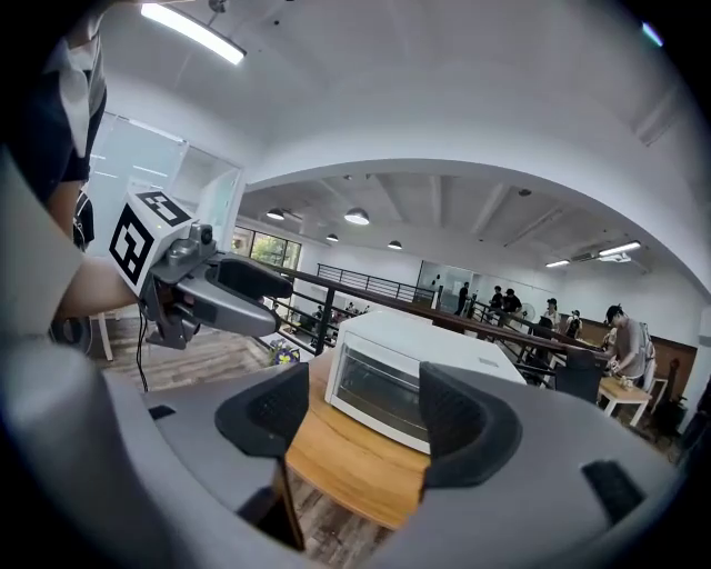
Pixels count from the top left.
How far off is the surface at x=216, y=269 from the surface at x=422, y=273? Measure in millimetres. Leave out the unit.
6092
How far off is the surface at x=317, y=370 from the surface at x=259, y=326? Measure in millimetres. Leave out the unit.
526
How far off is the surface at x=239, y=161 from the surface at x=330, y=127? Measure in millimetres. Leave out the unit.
1511
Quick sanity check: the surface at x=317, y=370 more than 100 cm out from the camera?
no
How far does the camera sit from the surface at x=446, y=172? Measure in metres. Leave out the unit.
1.151
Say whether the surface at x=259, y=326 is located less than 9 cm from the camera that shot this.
no
